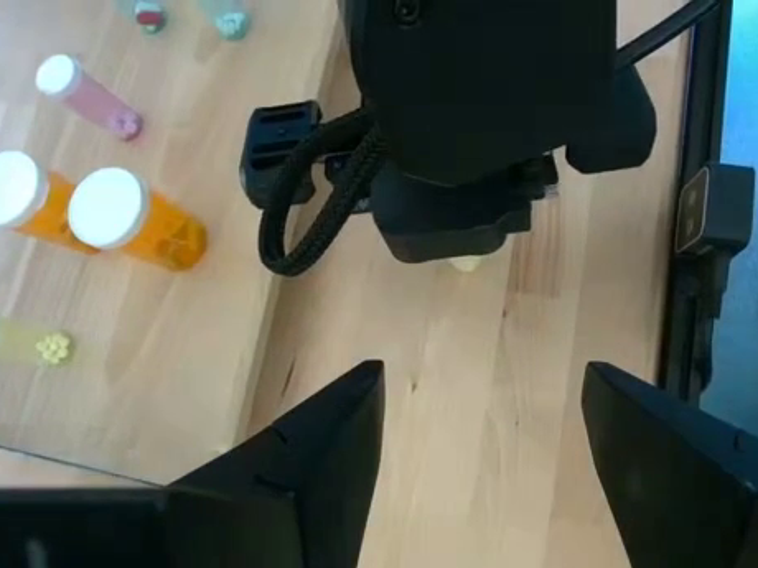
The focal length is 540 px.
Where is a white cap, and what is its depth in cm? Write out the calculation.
Location: (109, 206)
Edges: (90, 244), (126, 171)
Size in pixels = √((126 - 90)² + (244 - 171)²) = 81 px
Real size ≈ 4.4 cm
Distance from the camera = focal length × real size / size in pixels = 540 × 4.4 / 81 = 29.3 cm
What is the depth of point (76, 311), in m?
0.355
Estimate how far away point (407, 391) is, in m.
0.351
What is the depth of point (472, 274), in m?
0.361
